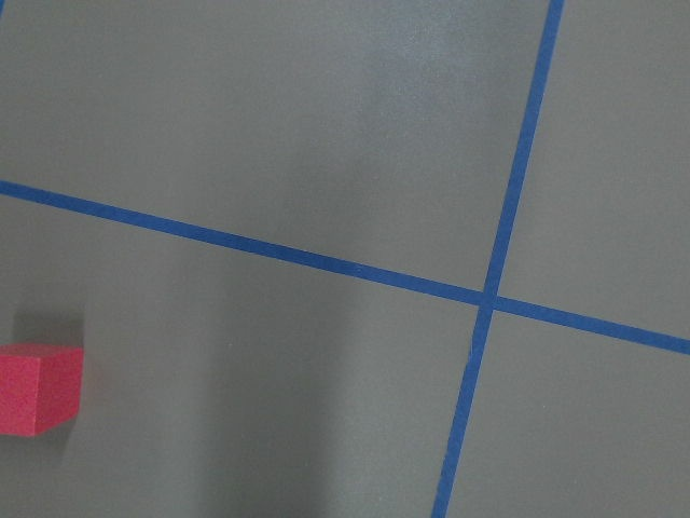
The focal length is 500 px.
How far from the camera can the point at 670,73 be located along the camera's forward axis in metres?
0.348

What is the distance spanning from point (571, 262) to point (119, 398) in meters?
0.336

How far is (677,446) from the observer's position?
342mm

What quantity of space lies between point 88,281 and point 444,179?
0.266 meters

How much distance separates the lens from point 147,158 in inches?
14.21

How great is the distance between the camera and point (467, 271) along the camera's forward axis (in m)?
0.350

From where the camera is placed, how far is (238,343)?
1.164 feet

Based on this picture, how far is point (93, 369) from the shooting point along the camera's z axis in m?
0.358

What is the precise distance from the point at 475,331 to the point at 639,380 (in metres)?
0.118

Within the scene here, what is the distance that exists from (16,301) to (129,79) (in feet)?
0.597

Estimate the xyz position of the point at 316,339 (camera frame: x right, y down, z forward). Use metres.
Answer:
(-0.020, 0.058, 0.353)

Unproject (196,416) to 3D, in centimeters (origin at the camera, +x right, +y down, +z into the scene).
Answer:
(-10.6, 11.3, 35.5)

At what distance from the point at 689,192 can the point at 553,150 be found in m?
0.098

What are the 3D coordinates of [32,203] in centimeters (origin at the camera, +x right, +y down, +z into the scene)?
(-22.8, -3.9, 36.3)

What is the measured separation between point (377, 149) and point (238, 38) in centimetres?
13.0

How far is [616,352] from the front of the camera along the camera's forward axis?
0.345 metres

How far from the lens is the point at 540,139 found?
351 mm

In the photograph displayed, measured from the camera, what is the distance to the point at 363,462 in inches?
13.76
